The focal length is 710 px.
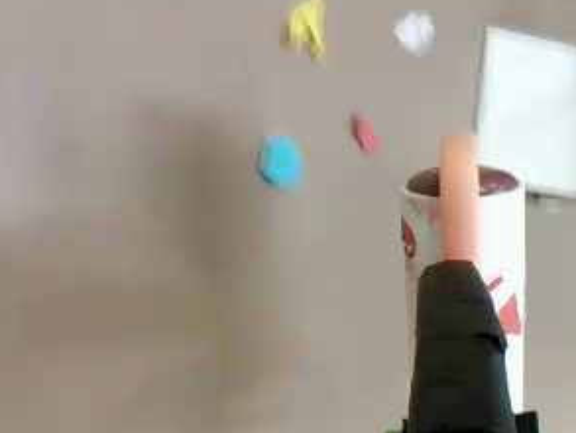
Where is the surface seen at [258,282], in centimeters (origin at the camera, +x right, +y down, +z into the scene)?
(-1.4, 3.0, 32.3)

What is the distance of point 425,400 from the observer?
129 mm

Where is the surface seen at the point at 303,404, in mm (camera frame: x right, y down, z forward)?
(6, 94, 352)

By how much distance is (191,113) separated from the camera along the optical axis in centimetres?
28.4

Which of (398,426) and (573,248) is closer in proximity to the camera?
(398,426)

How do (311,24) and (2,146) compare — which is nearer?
(2,146)

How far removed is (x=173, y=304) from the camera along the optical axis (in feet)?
0.940

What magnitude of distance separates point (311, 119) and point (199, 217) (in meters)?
0.081

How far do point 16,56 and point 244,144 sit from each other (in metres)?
0.114

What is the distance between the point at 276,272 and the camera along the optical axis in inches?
13.03

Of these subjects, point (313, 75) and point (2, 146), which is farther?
point (313, 75)

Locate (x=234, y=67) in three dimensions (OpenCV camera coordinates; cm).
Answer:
(-2.3, -6.3, 29.9)

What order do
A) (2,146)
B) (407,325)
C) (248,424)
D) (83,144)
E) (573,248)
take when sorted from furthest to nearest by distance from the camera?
(573,248) > (407,325) > (248,424) > (83,144) > (2,146)

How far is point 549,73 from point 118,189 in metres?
0.327

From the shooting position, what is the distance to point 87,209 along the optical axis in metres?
0.253

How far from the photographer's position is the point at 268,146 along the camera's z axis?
0.319 m

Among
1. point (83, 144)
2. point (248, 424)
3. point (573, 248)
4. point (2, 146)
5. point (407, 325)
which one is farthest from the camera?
point (573, 248)

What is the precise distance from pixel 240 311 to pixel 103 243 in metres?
0.080

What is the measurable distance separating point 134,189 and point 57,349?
0.215 ft

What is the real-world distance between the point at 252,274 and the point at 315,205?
0.051 metres

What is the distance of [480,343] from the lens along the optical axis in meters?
0.145

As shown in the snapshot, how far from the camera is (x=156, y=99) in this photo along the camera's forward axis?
271 millimetres

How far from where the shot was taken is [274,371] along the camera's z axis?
1.093ft
